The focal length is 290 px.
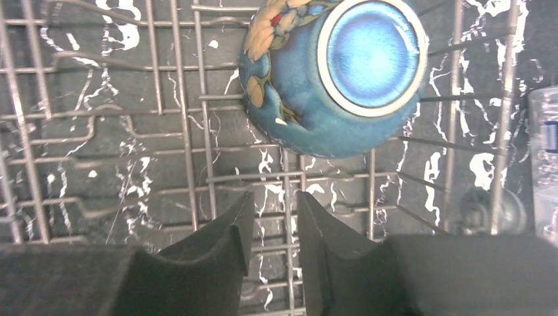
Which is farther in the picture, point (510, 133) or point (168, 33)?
point (510, 133)

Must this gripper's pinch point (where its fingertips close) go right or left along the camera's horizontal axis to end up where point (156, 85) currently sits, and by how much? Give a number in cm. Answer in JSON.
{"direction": "left", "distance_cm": 7.8}

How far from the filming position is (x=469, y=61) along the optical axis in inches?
9.42

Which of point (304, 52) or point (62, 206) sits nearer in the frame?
point (304, 52)

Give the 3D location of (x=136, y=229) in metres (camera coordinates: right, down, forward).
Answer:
(-0.107, 0.051, 0.212)

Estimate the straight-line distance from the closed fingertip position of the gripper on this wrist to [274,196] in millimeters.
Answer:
78

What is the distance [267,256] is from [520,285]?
216 millimetres

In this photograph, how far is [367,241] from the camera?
0.082 metres

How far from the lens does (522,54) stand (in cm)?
24.8

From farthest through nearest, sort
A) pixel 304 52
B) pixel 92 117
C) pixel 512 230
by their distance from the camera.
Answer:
pixel 512 230
pixel 92 117
pixel 304 52

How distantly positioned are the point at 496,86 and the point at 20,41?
0.363 meters

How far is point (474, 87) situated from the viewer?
0.244 metres

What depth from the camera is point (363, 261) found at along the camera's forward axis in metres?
0.043

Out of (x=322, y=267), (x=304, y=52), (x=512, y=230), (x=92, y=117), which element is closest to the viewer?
(x=322, y=267)

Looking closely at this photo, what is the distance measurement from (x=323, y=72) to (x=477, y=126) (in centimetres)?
19.2

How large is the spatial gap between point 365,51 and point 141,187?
0.574 feet

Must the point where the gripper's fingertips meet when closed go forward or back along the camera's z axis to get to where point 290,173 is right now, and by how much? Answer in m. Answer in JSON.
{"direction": "forward", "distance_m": 0.077}

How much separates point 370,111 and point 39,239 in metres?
0.238

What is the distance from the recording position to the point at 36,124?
18.9 centimetres

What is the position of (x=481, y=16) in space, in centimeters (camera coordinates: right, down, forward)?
(16.8, -12.0, 23.5)

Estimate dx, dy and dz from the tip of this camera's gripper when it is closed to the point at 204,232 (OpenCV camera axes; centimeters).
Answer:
(-1.6, 0.5, -5.9)

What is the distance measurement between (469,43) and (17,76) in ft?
1.101

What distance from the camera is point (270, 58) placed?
15.0 centimetres

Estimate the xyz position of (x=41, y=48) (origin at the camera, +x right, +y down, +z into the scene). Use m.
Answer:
(-0.155, -0.073, 0.183)

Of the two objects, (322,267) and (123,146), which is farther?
(123,146)

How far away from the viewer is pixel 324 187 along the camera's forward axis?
0.765 ft

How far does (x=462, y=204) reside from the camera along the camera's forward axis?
0.260m
